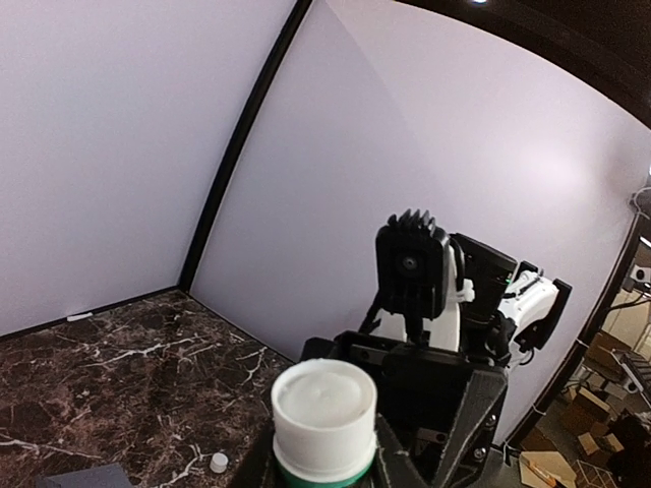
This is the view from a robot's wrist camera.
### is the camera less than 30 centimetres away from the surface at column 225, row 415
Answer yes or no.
No

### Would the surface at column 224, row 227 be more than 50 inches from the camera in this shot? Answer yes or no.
No

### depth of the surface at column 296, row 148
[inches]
Roughly 33.5 inches from the viewpoint.

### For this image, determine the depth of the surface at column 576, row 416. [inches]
100.7 inches, roughly.

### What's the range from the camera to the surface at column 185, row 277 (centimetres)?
The surface at column 185, row 277 sits about 96.7 centimetres away.

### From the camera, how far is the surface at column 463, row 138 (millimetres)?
The depth is 721 millimetres.

